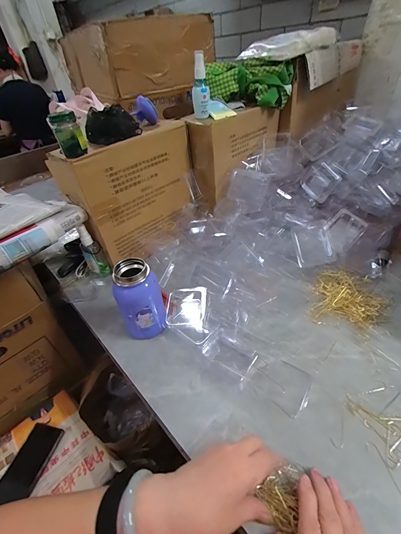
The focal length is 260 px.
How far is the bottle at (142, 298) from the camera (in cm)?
44.7
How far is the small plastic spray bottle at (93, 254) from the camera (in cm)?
57.5
